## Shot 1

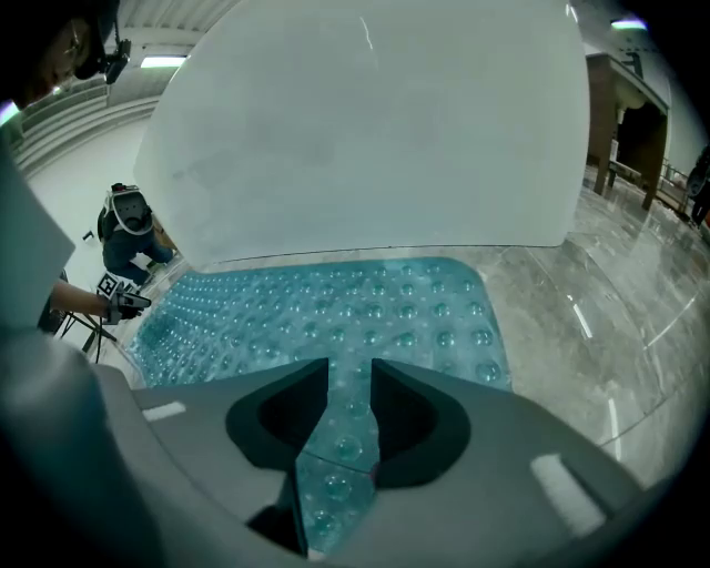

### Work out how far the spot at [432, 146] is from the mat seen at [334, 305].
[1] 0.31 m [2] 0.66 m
1

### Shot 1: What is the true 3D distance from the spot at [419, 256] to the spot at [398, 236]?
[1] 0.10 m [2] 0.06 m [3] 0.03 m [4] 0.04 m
2

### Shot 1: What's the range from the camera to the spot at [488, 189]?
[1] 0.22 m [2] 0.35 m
1

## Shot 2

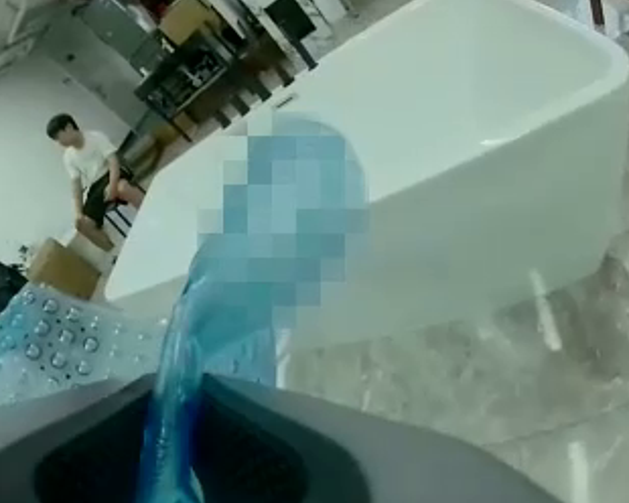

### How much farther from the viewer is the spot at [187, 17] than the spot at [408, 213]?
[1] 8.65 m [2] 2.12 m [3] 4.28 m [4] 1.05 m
2

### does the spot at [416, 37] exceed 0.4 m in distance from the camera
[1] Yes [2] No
1

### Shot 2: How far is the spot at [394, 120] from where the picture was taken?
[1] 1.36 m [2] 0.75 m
2

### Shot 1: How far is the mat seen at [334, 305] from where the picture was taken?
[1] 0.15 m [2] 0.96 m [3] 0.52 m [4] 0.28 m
4

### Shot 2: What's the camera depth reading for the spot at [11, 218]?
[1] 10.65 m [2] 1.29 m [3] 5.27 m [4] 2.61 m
4

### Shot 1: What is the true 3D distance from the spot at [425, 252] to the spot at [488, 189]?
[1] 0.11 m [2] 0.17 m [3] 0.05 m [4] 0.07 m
2

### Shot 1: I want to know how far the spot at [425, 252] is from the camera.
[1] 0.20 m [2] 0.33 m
2

